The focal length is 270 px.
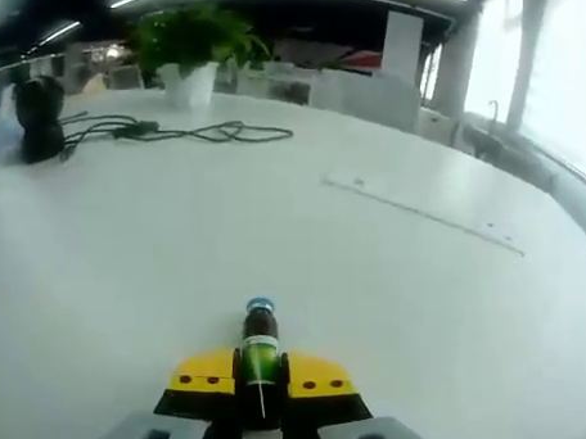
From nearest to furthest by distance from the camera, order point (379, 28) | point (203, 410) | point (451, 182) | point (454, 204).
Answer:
point (203, 410), point (454, 204), point (451, 182), point (379, 28)

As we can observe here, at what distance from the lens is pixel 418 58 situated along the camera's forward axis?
3892 mm

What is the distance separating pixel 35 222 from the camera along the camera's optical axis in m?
0.172

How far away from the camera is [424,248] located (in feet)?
0.781

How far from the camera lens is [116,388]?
3.57 inches

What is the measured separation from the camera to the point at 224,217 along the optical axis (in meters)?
0.231

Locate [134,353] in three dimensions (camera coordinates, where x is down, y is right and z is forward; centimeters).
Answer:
(7.0, -8.1, 11.0)

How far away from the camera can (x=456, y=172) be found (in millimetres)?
504

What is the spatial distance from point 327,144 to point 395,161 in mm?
131

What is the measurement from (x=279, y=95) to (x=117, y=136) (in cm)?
334.0

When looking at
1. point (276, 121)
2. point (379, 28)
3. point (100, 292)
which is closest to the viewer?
point (100, 292)

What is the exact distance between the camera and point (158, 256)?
0.580ft

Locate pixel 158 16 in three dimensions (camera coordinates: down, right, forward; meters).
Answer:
(-0.516, -0.322, 0.474)

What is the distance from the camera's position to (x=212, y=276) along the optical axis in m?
0.171

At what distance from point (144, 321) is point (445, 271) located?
23.5 cm

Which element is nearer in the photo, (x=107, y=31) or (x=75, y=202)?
(x=75, y=202)

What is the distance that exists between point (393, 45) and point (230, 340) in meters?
5.210

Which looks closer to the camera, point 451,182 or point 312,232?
point 312,232

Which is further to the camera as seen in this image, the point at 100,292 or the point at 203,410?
the point at 100,292

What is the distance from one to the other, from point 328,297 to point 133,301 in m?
0.124

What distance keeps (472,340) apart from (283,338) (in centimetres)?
13.5

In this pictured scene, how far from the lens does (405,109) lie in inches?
48.72

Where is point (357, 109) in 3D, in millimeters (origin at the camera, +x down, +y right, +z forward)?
(-551, 335, 1265)
